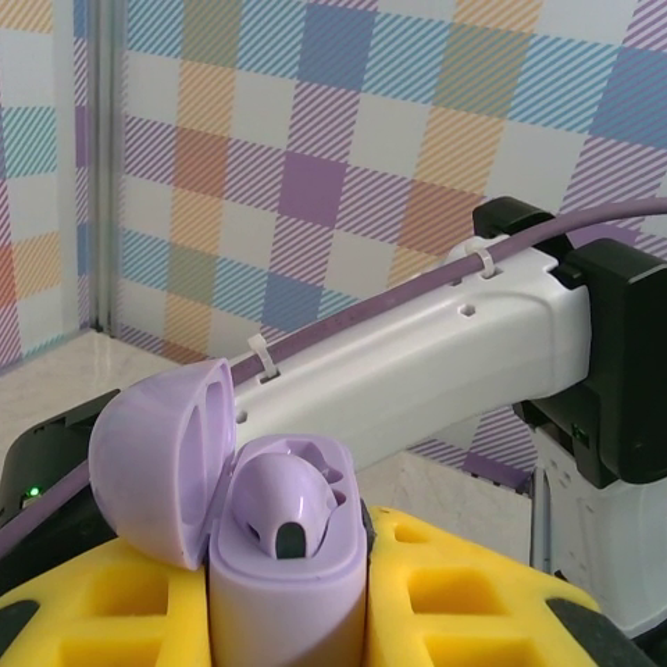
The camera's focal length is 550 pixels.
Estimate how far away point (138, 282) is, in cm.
92.8
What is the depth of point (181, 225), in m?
0.853
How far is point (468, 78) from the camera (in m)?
0.625
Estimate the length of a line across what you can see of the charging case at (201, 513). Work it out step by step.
True size ≈ 3.3 cm
Edge pixels: (103, 513), (360, 513)
Size in pixels = 360 - 103 = 257 px
